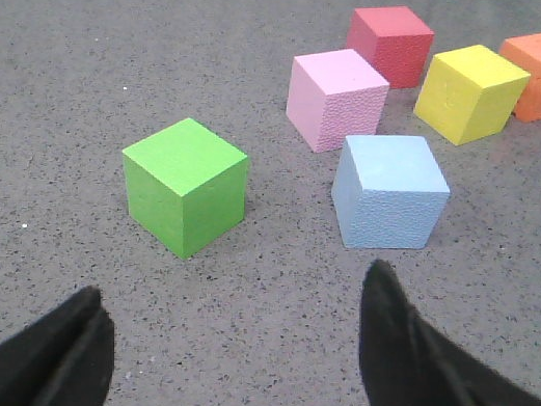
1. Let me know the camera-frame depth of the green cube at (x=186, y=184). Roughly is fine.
32 centimetres
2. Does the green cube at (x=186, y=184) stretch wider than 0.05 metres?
yes
